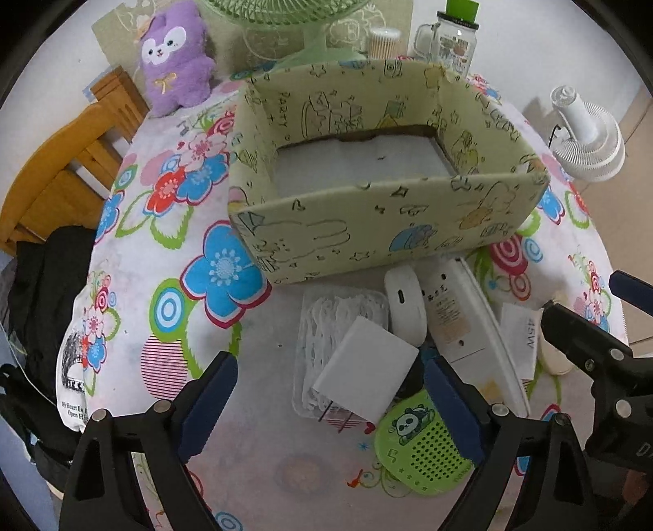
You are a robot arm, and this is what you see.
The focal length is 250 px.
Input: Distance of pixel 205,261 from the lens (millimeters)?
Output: About 202 millimeters.
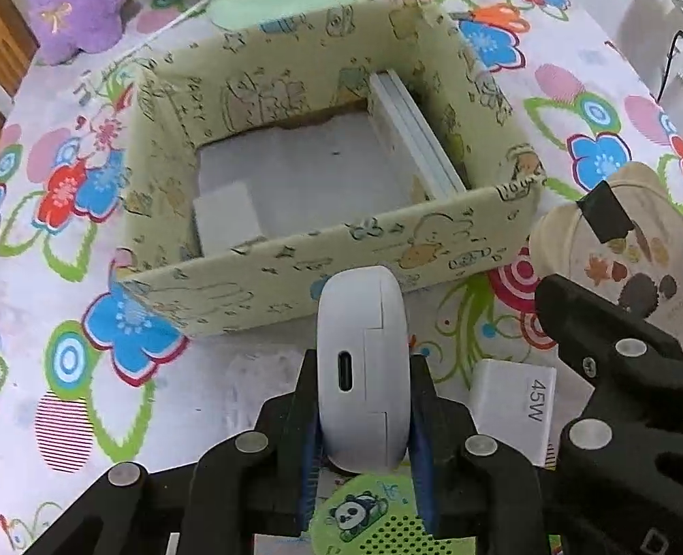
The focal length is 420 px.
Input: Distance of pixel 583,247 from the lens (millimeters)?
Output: About 114 millimeters.
